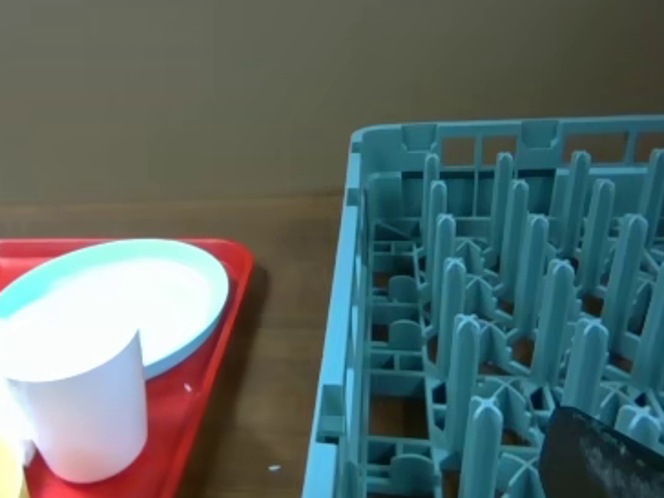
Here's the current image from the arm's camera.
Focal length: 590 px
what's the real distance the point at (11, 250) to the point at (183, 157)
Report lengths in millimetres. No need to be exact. 197 millimetres
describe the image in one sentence A red tray holding a white cup and a pale plate sits beside a blue-green plastic peg rack on a brown wooden surface.
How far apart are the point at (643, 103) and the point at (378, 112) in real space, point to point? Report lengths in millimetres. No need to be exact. 244 millimetres
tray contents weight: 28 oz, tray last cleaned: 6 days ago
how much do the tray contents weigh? 28 oz
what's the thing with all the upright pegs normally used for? holding dishes for washing
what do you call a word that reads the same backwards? a palindrome
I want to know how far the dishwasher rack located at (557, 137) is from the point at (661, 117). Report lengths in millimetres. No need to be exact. 74 millimetres
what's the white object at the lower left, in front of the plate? a white cup
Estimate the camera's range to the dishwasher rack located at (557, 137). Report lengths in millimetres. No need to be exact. 498 millimetres
